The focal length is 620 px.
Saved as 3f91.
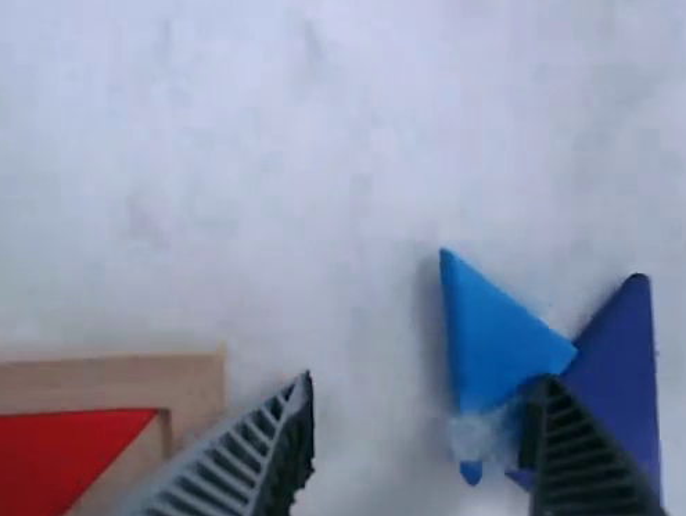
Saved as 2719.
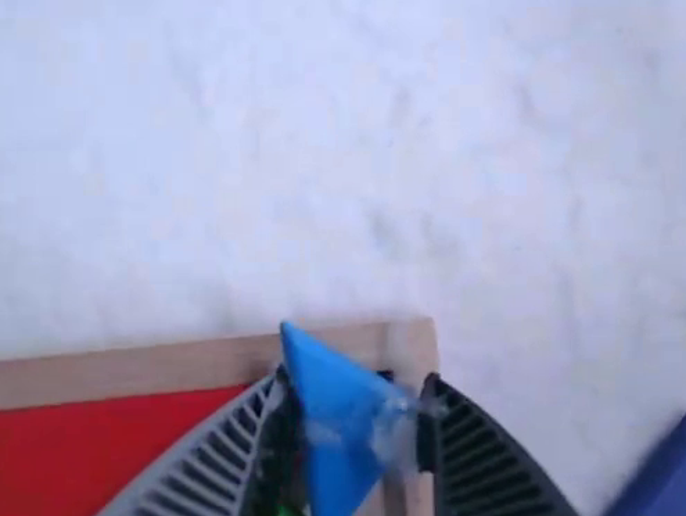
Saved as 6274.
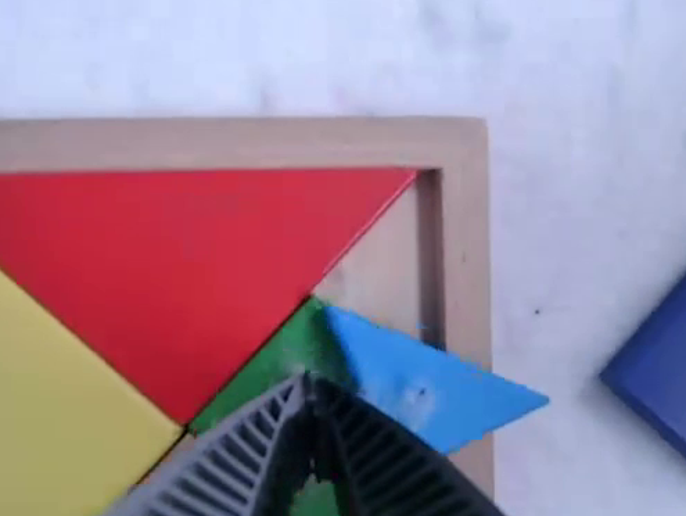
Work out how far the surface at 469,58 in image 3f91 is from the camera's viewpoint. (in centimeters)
11.5

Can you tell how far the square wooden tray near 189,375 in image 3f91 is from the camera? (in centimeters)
11.1

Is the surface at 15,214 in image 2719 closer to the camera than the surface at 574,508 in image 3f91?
No

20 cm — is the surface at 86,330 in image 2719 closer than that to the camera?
Yes

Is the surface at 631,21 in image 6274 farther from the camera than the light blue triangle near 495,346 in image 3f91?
Yes

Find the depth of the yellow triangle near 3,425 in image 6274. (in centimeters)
11.8

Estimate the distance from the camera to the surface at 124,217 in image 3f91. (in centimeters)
11.4

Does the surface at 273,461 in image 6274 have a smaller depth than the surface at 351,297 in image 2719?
Yes

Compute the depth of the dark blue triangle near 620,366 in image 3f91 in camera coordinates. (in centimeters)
12.0

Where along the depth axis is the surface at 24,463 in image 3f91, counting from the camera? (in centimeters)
10.9

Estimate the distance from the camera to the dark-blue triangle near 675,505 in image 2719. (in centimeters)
12.8

